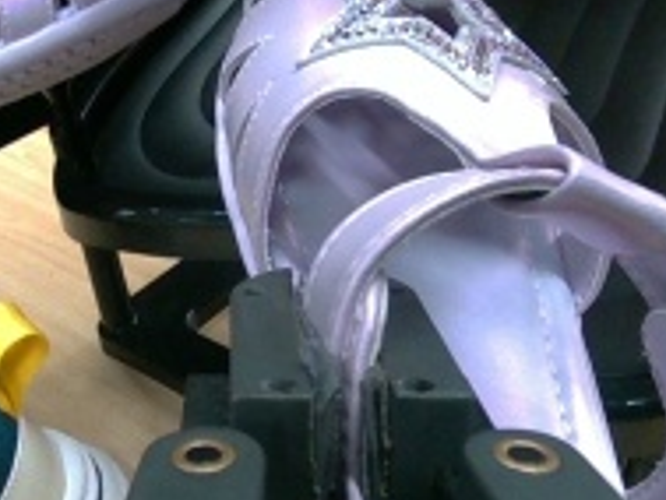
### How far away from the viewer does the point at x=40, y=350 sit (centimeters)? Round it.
Approximately 23 centimeters

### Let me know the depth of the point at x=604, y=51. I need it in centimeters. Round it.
Approximately 28 centimeters

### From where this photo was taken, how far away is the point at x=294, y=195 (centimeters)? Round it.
Approximately 13 centimeters

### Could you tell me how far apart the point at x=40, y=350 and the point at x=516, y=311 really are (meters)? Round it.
Approximately 0.16 meters

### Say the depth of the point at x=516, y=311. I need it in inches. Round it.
Approximately 5 inches

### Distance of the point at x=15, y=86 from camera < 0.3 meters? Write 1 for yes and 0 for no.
1

